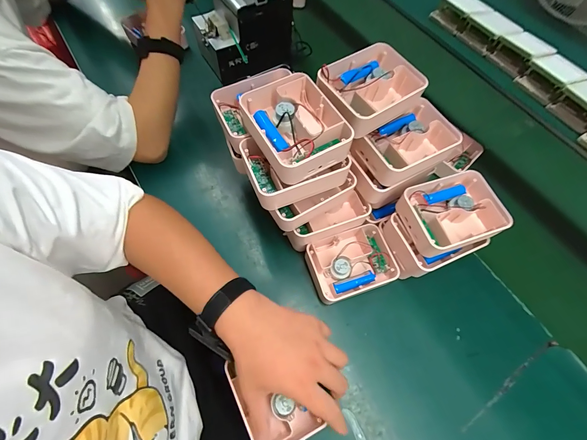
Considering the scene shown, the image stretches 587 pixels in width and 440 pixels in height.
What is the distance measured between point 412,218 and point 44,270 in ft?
1.395

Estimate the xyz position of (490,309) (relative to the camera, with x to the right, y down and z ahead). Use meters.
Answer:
(0.317, 0.145, 0.469)

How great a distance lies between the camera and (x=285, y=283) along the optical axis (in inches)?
18.95

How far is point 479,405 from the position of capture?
41.4cm

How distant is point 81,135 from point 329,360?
48.0cm

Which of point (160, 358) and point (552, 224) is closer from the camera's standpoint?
point (160, 358)

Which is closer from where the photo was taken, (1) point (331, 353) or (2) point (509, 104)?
(1) point (331, 353)

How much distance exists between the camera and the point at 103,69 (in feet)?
2.473

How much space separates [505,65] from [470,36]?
0.125 metres

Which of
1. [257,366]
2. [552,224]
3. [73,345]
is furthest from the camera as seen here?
[552,224]

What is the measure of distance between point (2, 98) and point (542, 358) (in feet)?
2.829

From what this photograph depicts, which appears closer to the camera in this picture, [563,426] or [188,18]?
[563,426]

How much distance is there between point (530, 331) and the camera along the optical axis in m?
0.460

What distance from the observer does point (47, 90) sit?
40.3 cm

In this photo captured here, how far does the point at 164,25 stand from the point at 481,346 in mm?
945

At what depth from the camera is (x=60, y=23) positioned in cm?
72.4

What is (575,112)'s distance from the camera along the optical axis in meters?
0.660

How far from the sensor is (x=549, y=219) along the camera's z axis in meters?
0.522

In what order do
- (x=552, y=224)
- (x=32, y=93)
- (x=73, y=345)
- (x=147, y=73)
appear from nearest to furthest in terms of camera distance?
(x=73, y=345) → (x=32, y=93) → (x=147, y=73) → (x=552, y=224)

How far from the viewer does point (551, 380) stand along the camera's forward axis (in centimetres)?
42.8

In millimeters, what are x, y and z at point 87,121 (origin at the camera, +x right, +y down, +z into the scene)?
(-315, -151, 445)

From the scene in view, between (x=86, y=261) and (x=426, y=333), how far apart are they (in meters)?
0.476

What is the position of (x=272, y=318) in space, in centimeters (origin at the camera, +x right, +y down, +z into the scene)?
(-2.3, 11.1, 32.7)
